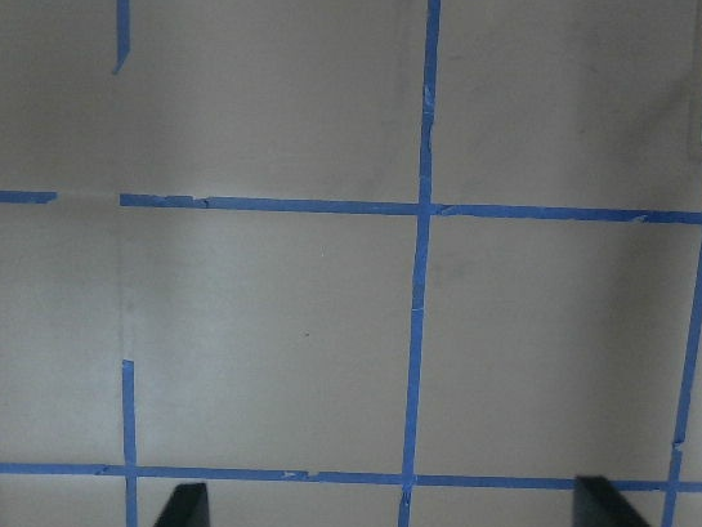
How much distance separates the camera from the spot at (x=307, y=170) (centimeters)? ~49.3 centimeters.
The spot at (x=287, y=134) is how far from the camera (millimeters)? ~489 millimeters.
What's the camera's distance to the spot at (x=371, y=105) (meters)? ~0.487 meters.
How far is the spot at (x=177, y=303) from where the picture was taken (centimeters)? ~50.6 centimeters.
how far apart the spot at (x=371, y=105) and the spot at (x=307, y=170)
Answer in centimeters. ~7.4 centimeters.
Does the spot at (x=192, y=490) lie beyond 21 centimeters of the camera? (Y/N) N.
